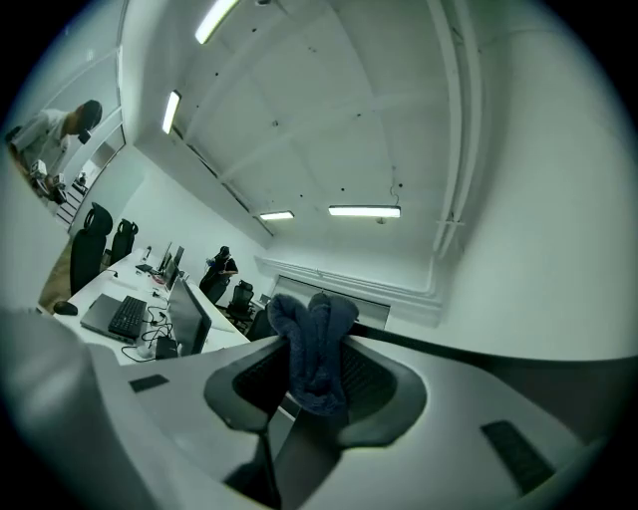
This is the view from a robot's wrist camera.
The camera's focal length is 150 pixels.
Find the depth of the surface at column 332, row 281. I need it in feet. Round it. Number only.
12
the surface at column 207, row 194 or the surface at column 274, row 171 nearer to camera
surface at column 274, row 171
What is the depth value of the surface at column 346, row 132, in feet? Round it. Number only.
6
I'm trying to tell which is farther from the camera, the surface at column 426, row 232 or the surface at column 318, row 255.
surface at column 318, row 255
